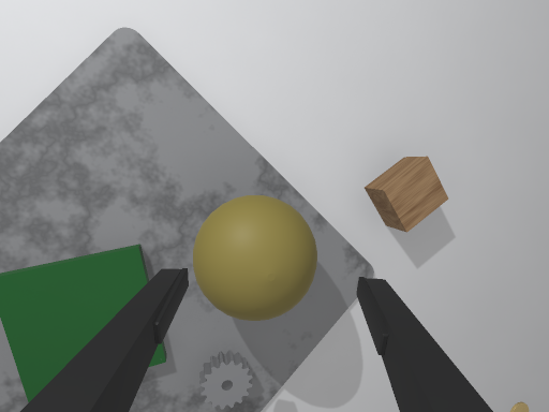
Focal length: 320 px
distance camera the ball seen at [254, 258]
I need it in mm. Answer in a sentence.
The ball seen at [254, 258] lies at roughly 130 mm from the camera.
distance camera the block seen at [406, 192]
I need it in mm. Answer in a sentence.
The block seen at [406, 192] lies at roughly 193 mm from the camera.
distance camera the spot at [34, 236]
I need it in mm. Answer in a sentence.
The spot at [34, 236] lies at roughly 161 mm from the camera.
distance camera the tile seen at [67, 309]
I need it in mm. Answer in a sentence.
The tile seen at [67, 309] lies at roughly 163 mm from the camera.
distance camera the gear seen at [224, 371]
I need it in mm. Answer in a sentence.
The gear seen at [224, 371] lies at roughly 186 mm from the camera.
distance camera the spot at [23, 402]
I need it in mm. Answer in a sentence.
The spot at [23, 402] lies at roughly 170 mm from the camera.
